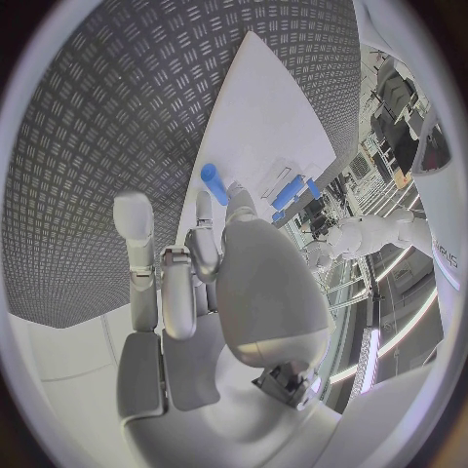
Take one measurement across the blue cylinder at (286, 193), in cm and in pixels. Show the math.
Actual size ≈ 6.0 cm
Opposite edges: (274, 206), (301, 179)
Apparent size = √((301 - 274)² + (206 - 179)²) = 38 px
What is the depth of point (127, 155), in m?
0.062
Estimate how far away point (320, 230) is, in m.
1.604
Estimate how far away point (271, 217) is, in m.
0.360
